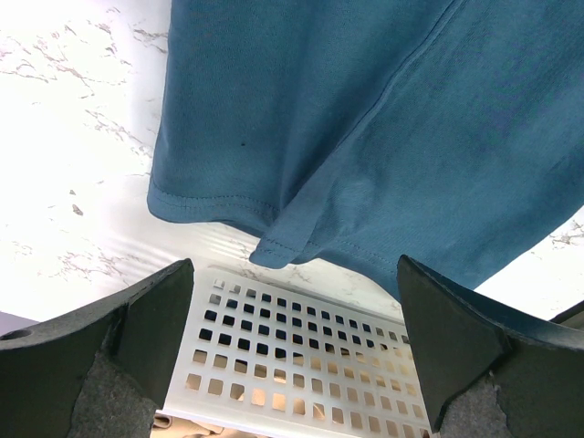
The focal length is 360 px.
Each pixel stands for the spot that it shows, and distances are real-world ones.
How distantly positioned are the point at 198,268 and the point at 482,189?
0.599ft

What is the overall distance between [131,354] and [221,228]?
13.1cm

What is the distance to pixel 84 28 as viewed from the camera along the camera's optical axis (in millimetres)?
149

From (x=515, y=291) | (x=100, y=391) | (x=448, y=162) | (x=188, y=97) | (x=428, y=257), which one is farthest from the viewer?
(x=515, y=291)

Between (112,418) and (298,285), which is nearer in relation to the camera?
(112,418)

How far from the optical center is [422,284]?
11.9 centimetres

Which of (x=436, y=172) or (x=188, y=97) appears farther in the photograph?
(x=436, y=172)

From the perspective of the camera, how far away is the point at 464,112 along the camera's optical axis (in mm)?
156

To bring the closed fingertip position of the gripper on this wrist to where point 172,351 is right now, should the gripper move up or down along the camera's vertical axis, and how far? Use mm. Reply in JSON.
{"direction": "down", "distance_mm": 28}

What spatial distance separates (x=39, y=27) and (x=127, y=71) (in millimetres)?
37

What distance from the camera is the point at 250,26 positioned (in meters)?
0.135

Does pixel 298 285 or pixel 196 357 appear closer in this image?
pixel 196 357

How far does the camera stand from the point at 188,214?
0.619 ft

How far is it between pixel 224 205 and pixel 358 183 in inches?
2.84

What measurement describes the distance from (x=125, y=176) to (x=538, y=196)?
0.220 metres

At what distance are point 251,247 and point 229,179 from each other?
0.203 ft

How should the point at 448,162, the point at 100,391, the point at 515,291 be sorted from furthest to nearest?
the point at 515,291 → the point at 448,162 → the point at 100,391

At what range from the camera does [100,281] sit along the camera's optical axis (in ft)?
0.895

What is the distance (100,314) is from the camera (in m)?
0.087

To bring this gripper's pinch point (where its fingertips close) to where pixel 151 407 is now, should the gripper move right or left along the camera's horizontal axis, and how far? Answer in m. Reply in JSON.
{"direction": "left", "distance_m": 0.042}

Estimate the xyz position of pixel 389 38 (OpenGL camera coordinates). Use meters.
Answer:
(0.035, 0.069, -0.136)

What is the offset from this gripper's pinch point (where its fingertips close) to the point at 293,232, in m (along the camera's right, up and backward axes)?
(0.000, 0.012, -0.030)

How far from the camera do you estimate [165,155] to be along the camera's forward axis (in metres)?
0.167

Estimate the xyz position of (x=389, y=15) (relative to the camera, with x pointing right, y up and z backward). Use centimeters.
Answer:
(3.4, 7.6, -13.1)

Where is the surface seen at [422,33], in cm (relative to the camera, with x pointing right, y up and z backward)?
(4.7, 7.0, -13.3)

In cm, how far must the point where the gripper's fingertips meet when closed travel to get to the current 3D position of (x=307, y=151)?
5.3

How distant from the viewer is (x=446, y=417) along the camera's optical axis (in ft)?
0.329
